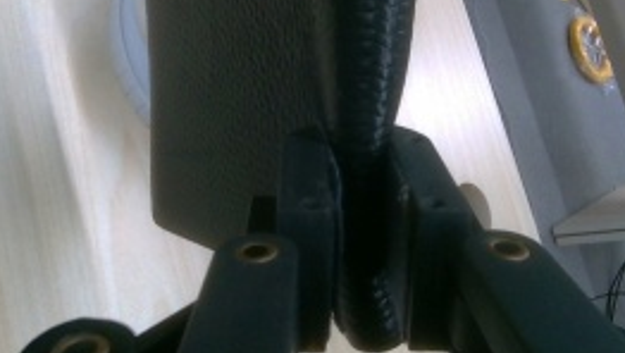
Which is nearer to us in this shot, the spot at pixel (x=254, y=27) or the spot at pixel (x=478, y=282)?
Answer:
spot at pixel (x=478, y=282)
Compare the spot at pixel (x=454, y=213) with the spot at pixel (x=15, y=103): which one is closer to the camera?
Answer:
spot at pixel (x=454, y=213)
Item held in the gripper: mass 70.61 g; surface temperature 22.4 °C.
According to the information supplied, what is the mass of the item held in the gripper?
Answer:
The mass of the item held in the gripper is 70.61 g.
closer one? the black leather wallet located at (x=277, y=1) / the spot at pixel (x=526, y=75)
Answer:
black leather wallet located at (x=277, y=1)
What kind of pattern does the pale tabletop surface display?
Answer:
The tabletop displays a light wood-grain pattern.
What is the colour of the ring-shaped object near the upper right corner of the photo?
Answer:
Yellow-orange
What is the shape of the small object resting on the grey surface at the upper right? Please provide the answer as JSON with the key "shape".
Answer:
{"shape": "ring"}
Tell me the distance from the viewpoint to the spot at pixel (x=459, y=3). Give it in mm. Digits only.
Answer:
449
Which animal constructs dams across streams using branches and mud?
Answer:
The beaver
